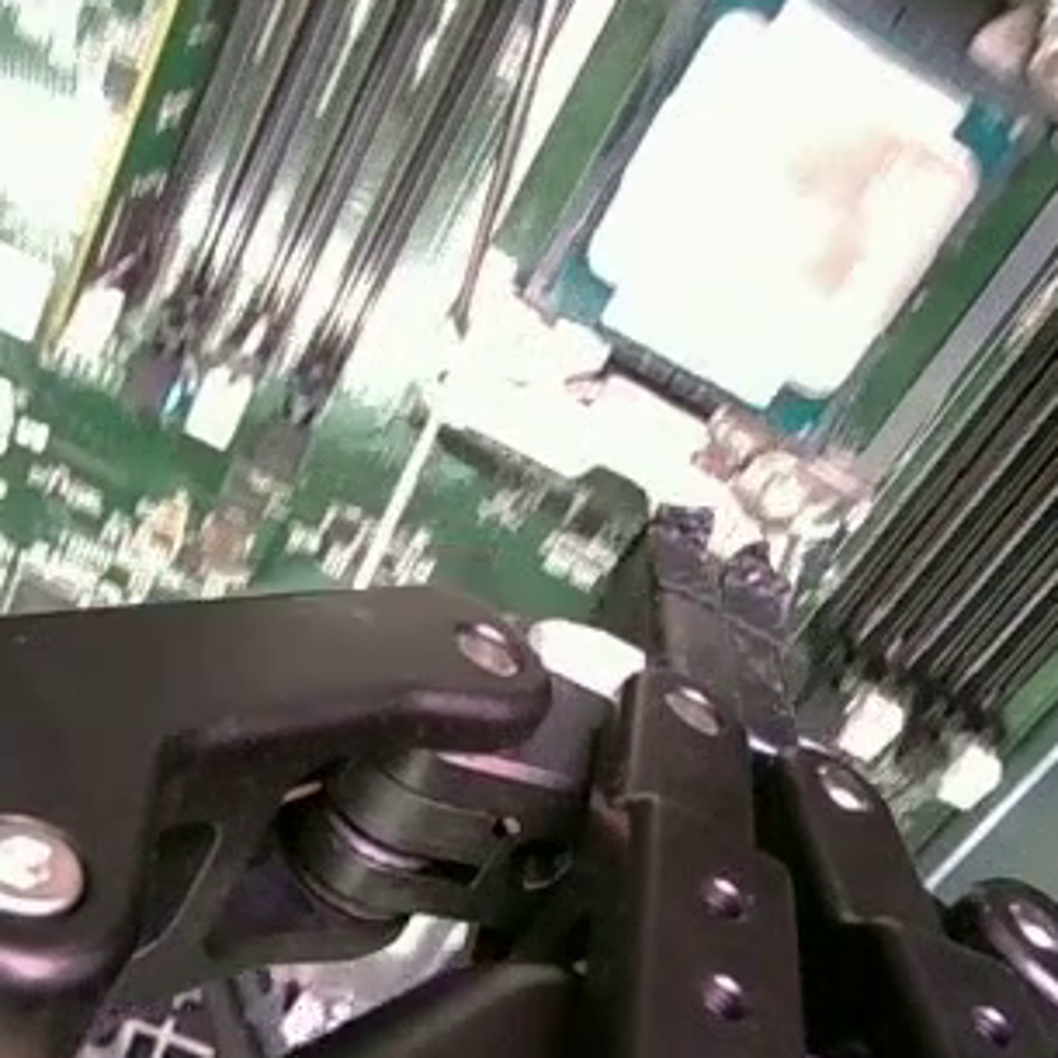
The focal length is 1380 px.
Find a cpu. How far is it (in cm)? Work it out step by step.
Pixel: (803, 189)
Endpoints: (678, 363), (882, 57)
Size in the image = √((882 - 678)² + (363 - 57)²) = 368 px
Physical size ≈ 4.8 cm
Distance from the camera = focal length · physical size / size in the image = 1380 · 4.8 / 368 = 18.0 cm
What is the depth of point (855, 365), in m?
0.20
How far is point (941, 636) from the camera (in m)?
0.23
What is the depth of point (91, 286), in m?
0.18
